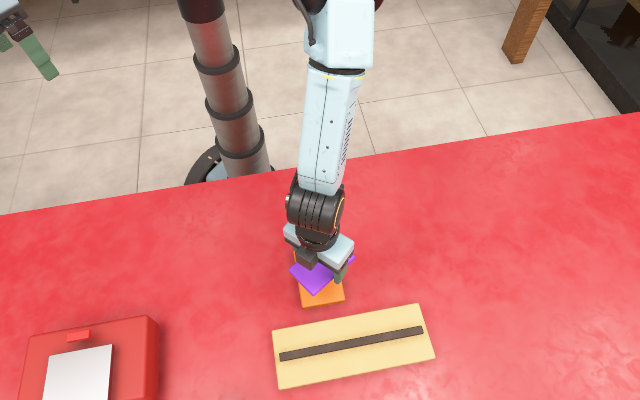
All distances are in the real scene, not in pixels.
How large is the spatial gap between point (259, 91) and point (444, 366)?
194.3 centimetres

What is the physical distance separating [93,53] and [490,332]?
9.083ft

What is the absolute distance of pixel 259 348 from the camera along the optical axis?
810 mm

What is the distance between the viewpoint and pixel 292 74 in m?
2.45

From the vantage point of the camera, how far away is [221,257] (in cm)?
91.5

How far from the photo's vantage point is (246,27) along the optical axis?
8.859ft

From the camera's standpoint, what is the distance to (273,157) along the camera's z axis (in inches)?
83.63

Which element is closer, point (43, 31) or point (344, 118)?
point (344, 118)

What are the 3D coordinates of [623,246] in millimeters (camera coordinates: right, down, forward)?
(662, 101, 904)

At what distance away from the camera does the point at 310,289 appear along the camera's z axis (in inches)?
29.23

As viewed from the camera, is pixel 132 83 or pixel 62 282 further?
pixel 132 83

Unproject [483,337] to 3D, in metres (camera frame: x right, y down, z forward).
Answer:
(0.319, 0.269, 0.810)

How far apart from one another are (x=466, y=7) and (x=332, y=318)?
262.1 cm

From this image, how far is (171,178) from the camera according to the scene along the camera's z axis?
2070mm

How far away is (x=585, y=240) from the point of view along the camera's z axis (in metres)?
0.91

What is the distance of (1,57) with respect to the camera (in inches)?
102.49

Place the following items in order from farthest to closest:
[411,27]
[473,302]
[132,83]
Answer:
[411,27] → [132,83] → [473,302]

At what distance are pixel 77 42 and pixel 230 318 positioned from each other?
2603 mm

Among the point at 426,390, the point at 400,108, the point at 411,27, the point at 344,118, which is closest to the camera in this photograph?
the point at 344,118

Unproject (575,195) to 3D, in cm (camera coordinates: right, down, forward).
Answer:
(60.2, -1.1, 97.6)

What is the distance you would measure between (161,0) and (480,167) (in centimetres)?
272.4

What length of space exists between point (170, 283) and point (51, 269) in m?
0.27

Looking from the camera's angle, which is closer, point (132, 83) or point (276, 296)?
point (276, 296)
